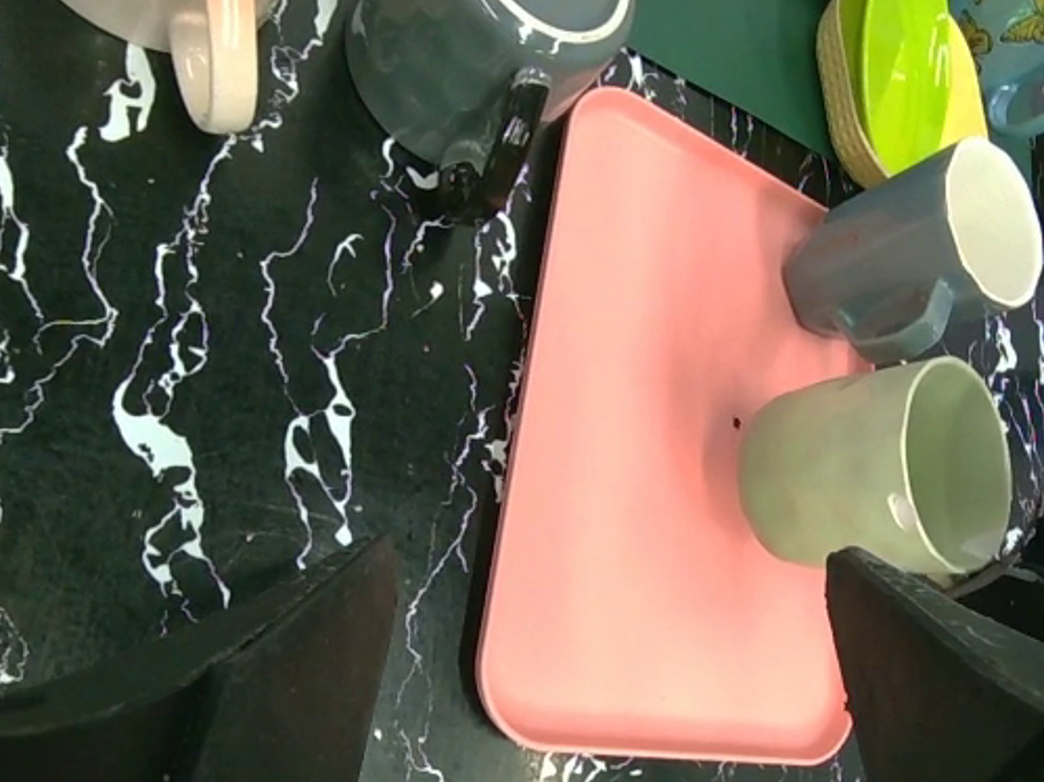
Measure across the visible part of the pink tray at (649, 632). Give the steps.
Real span ≈ 30.9 cm
Edges: (660, 754), (693, 130)
Span in the image = √((693 - 660)² + (754 - 130)²) = 625 px
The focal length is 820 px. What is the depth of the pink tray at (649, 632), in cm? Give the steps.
Distance = focal length · real span / span in the image = 820 · 30.9 / 625 = 40.5 cm
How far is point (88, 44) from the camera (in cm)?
27.3
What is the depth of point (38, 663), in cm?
24.3
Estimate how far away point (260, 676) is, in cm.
9.1
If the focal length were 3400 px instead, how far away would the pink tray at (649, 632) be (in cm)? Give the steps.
Distance = focal length · real span / span in the image = 3400 · 30.9 / 625 = 168.1 cm
